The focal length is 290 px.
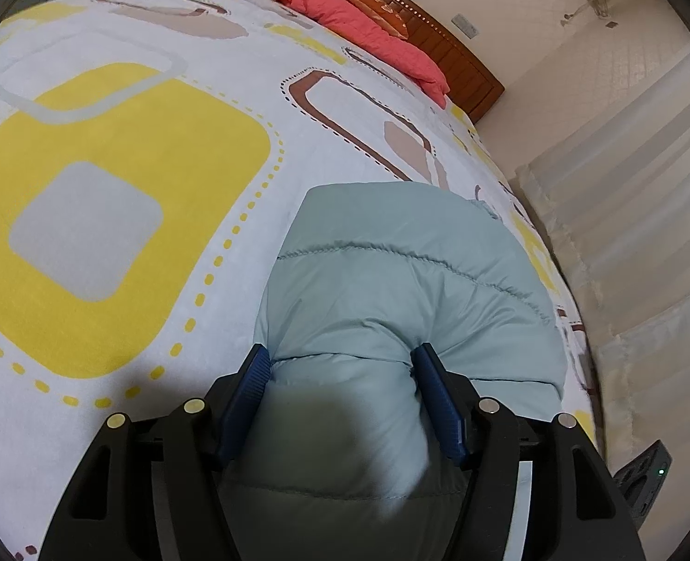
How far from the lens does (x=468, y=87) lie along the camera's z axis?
1.301 metres

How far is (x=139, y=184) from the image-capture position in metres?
0.109

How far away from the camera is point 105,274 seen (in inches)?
3.35

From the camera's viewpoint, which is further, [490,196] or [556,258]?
[556,258]

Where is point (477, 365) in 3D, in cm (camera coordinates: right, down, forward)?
(6.5, 4.1, 12.4)

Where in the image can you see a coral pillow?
[379, 31]

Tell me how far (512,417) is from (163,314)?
0.128 m

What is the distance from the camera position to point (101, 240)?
87 mm

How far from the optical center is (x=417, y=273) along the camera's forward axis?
13.4 centimetres

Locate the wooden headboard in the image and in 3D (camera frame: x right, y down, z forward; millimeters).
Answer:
(453, 49), at (626, -1319, 1146)

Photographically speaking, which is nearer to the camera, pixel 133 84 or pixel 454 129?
pixel 133 84

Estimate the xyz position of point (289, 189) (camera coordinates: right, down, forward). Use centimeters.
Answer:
(-3.5, -5.8, 17.3)

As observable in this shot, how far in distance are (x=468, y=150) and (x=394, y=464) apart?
889 mm

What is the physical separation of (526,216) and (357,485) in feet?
3.425

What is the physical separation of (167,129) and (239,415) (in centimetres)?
16.4

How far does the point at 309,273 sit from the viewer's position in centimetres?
13.4

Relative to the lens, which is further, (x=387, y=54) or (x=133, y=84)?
(x=387, y=54)

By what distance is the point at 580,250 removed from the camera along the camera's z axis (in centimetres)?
65.4

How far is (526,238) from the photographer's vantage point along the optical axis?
624mm

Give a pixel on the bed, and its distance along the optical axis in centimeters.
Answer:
(124, 202), 10.1 centimeters
